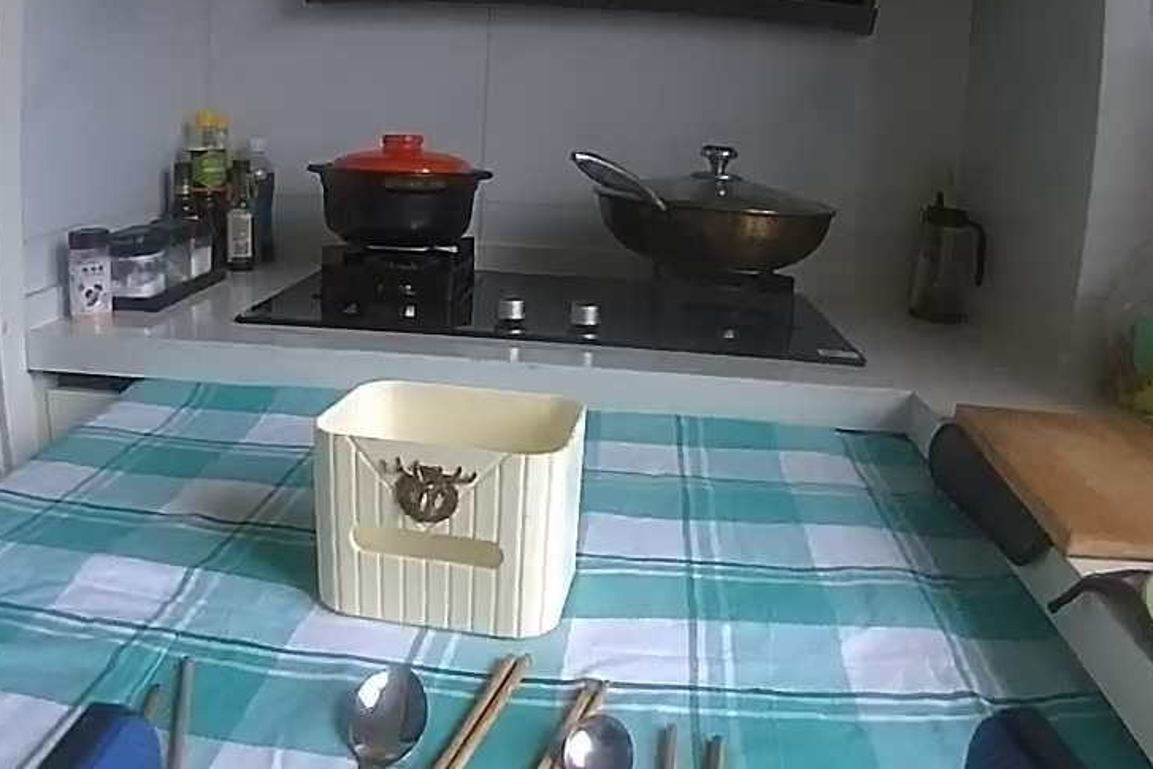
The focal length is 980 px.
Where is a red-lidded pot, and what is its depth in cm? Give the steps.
Location: (395, 192)
Opposite edges: (322, 190), (476, 190)
Apparent size = 476 - 322 = 154 px
Actual size ≈ 20.7 cm
Depth = focal length * actual size / apparent size = 980 * 20.7 / 154 = 131.7 cm
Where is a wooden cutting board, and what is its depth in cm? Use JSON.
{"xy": [1109, 485], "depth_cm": 69.7}
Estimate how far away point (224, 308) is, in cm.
122.0
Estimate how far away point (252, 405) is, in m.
1.002
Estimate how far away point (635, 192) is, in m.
1.093
